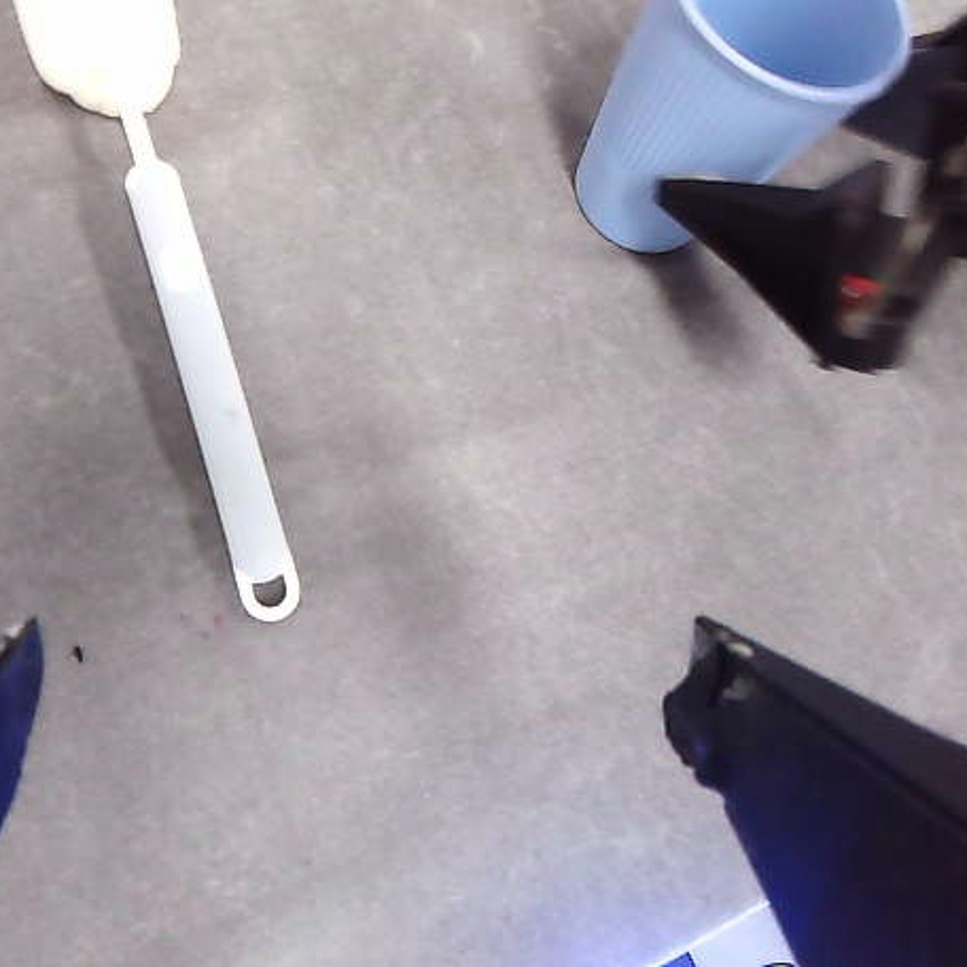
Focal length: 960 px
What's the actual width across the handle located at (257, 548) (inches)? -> approximately 0.7 in
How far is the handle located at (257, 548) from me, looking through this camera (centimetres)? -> approximately 30.6 cm
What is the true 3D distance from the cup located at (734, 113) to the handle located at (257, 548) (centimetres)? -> approximately 20.7 cm
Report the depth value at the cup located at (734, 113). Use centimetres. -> approximately 31.1 cm
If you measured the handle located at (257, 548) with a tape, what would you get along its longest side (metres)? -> approximately 0.169 m
